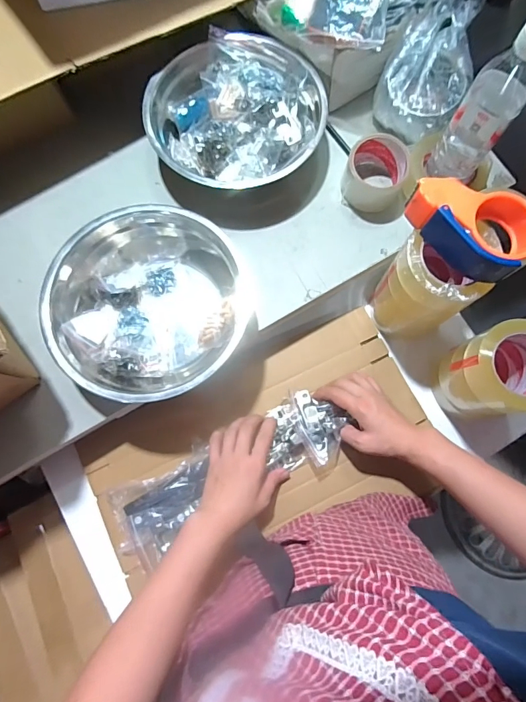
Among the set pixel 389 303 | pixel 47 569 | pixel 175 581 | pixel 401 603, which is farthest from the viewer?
pixel 47 569

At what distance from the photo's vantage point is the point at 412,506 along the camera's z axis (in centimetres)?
55.1

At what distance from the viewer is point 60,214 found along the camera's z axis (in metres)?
0.59

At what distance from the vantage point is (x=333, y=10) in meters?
0.50

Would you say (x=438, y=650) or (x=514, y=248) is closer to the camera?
(x=438, y=650)

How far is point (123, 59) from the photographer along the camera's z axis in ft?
1.99

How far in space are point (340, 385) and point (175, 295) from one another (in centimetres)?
26.5

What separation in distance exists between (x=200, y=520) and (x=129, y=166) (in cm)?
51.7

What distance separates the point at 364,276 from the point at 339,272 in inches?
4.01

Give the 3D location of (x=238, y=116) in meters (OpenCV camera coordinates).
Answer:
(-0.033, -0.334, 0.553)

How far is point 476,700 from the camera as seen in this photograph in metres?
0.18

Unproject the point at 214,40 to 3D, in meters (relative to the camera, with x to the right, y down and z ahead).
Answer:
(-0.067, -0.445, 0.560)

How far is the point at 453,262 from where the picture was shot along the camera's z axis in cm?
44.1

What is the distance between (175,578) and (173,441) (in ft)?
0.69

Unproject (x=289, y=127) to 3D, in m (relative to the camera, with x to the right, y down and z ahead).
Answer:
(0.040, -0.320, 0.551)

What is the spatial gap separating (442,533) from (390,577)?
1.21 metres

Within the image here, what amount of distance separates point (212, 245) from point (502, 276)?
1.159ft

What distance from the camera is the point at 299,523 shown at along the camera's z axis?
17.26 inches

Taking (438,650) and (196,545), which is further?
(196,545)

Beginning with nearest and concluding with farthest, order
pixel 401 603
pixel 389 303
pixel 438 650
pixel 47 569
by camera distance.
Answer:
pixel 438 650 → pixel 401 603 → pixel 389 303 → pixel 47 569

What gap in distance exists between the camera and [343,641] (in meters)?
0.23

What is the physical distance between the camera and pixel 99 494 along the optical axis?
1.876 feet

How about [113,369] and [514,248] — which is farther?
[113,369]
